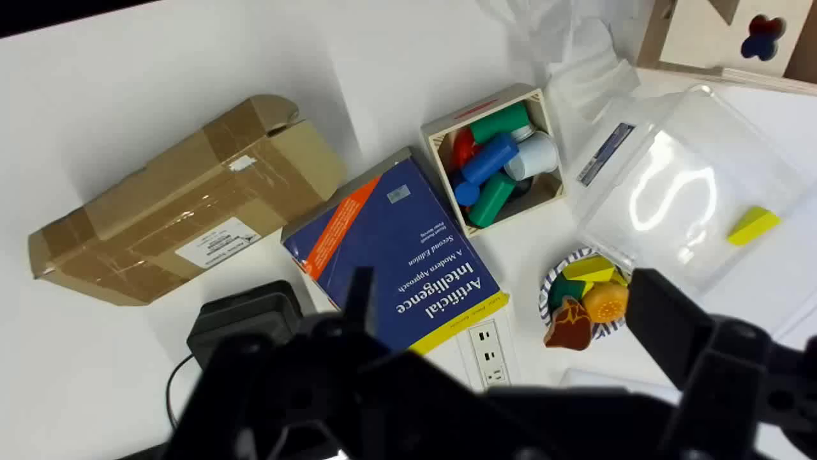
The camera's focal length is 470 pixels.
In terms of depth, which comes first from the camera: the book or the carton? The carton
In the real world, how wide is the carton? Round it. 0.13 meters
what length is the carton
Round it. 0.30 meters
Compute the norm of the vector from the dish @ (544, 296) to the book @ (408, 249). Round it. 0.20 meters
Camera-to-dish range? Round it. 0.62 meters
